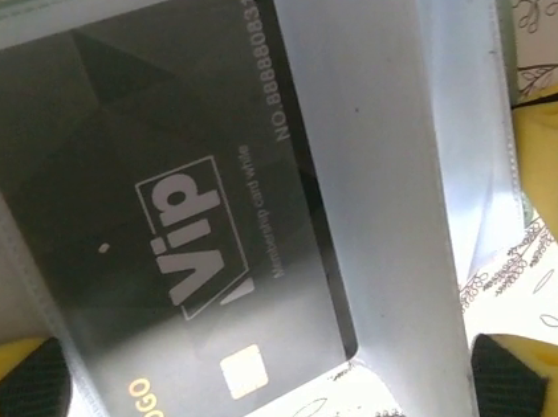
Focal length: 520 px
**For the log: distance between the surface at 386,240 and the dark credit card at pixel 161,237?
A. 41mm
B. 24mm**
A

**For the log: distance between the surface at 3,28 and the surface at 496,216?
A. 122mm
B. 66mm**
A

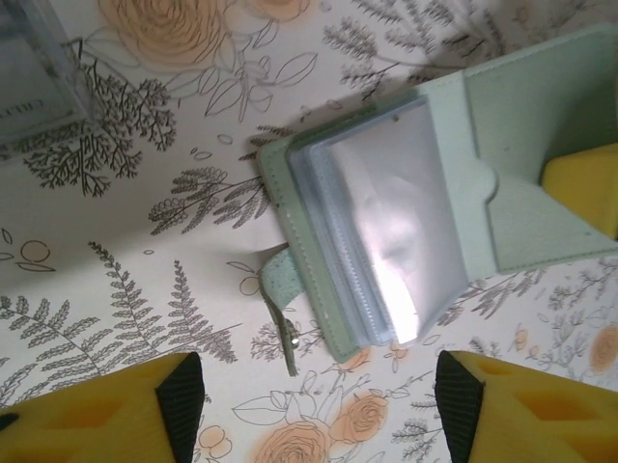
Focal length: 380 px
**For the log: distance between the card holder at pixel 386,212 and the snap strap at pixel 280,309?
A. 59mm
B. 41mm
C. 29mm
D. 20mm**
A

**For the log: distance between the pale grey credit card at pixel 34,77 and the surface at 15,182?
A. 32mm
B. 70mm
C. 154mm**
A

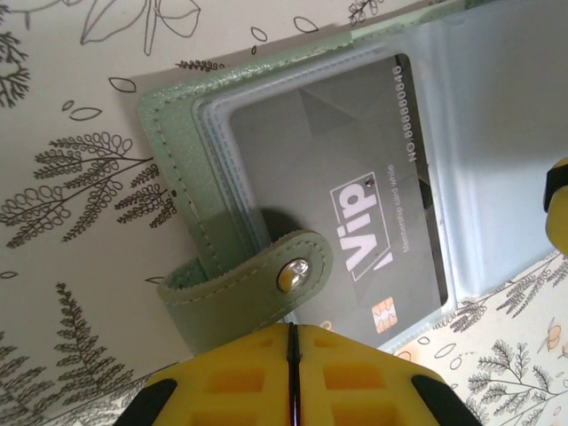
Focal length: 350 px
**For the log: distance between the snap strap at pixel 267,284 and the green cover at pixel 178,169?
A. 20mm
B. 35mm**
B

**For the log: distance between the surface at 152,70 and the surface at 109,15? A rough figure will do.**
13mm

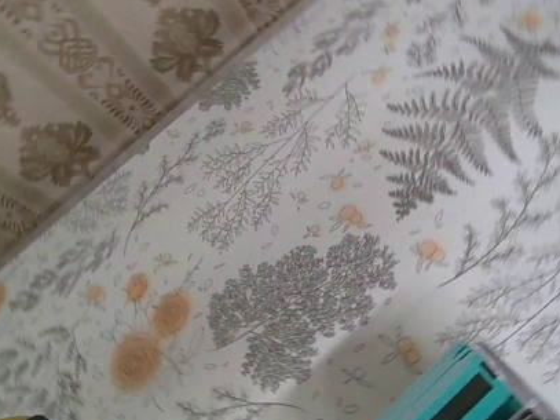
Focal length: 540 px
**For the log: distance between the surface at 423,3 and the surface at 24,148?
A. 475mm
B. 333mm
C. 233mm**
B

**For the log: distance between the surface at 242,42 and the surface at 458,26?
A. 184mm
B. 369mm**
A

